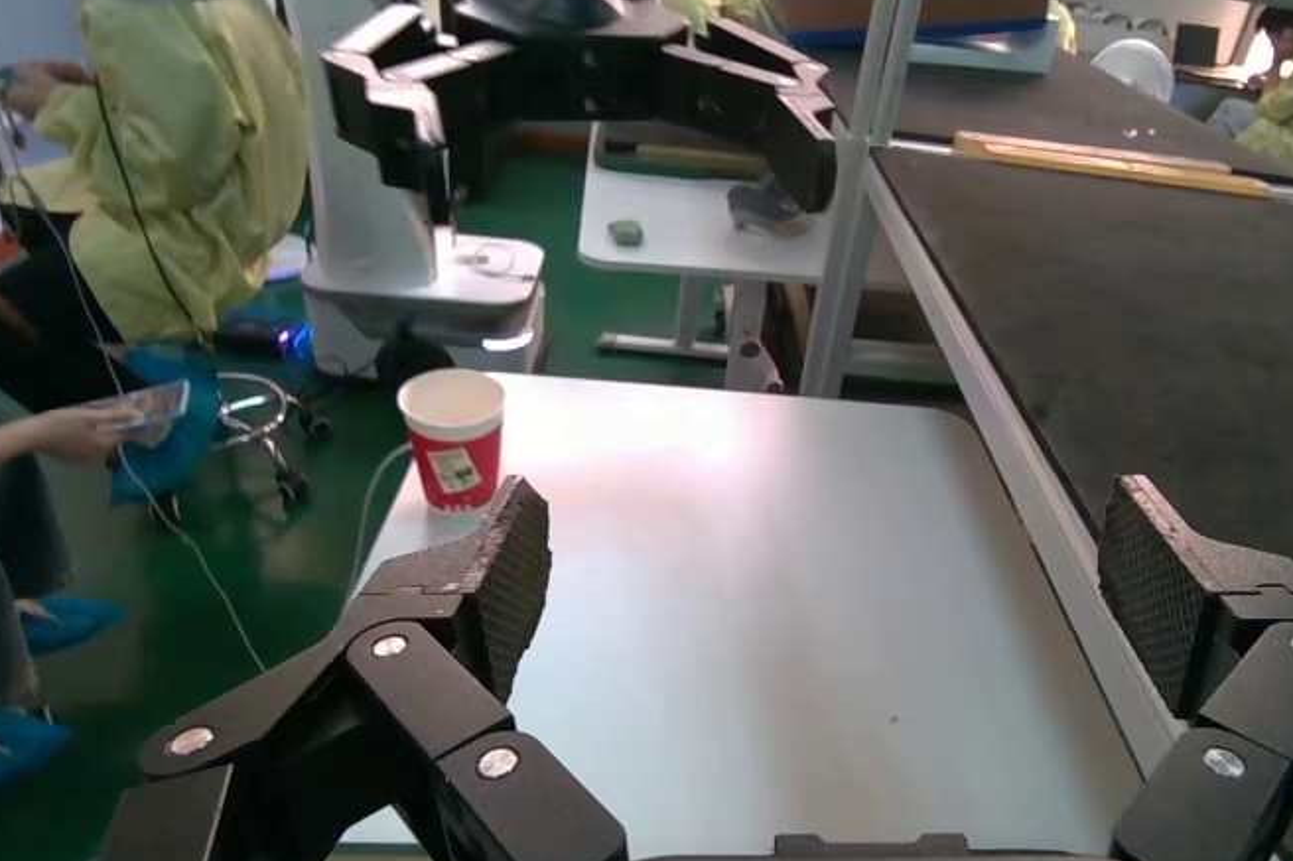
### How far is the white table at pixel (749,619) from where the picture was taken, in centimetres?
roughly 68.5 centimetres

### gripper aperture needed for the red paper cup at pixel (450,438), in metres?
roughly 0.072 metres

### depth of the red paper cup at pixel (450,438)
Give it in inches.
roughly 27.6 inches

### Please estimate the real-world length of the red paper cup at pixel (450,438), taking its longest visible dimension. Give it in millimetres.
roughly 126 millimetres

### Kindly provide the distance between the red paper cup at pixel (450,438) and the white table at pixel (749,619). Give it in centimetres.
roughly 28.5 centimetres

